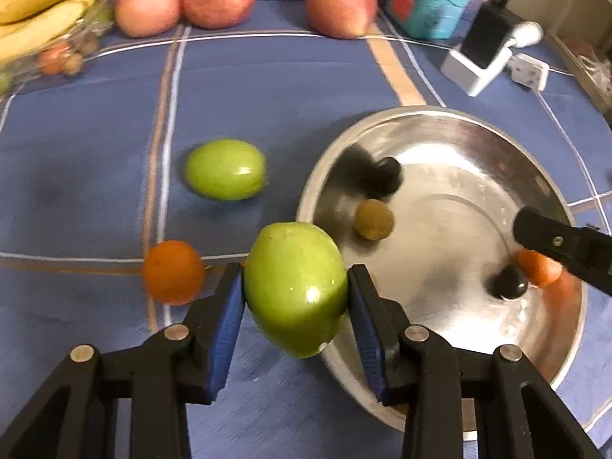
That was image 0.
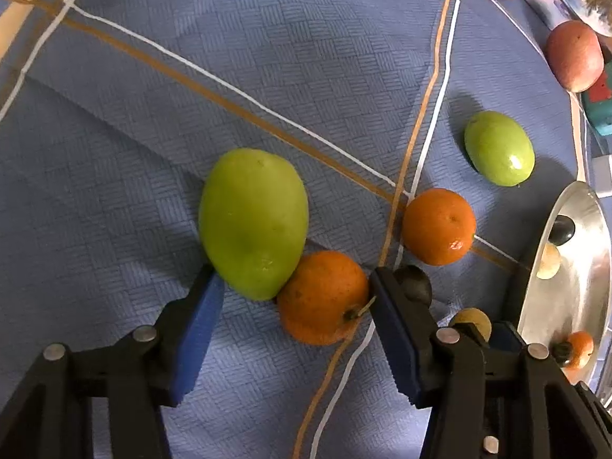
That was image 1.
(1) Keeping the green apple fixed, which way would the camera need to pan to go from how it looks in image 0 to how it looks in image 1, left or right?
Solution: left
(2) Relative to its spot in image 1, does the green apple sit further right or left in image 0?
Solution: left
